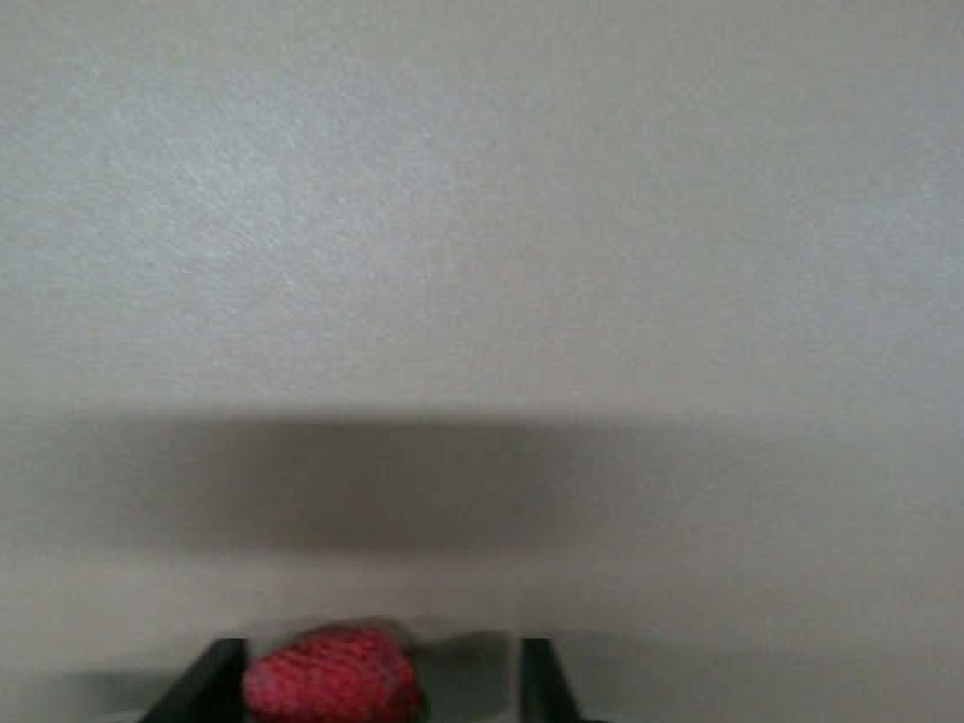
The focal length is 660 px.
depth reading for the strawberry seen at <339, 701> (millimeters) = 129
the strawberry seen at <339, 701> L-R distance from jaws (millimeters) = 6 to the left
